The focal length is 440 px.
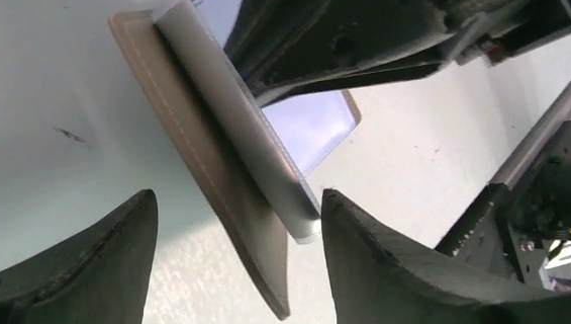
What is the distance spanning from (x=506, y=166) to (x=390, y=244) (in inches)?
13.45

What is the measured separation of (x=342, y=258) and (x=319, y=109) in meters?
0.127

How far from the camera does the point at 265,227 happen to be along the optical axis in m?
0.140

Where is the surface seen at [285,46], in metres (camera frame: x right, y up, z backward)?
(0.000, 0.032, -0.120)

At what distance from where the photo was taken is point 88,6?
0.516 ft

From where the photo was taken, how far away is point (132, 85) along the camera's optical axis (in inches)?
6.64

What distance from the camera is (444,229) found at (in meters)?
0.321

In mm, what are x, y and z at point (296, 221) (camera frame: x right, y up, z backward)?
(3, -20, -148)

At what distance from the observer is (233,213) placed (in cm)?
12.1

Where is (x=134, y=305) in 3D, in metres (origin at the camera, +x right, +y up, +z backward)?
(-0.038, -0.036, -0.109)

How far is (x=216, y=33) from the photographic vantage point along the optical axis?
0.193 meters

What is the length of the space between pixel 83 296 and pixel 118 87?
0.110 metres

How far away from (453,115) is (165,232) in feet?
0.798

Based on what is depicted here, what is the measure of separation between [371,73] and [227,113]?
0.176ft

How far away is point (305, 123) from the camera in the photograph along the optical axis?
22.2 centimetres

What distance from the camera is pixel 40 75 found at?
146 mm

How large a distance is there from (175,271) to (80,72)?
3.48 inches

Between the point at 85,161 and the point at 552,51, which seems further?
the point at 552,51

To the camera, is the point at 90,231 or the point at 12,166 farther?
the point at 12,166

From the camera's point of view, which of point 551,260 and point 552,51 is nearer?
point 551,260

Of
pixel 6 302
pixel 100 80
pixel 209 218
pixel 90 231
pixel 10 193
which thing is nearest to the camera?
pixel 6 302

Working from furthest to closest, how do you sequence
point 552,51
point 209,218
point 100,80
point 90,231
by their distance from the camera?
point 552,51, point 209,218, point 100,80, point 90,231

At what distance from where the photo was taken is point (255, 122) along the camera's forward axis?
5.33 inches
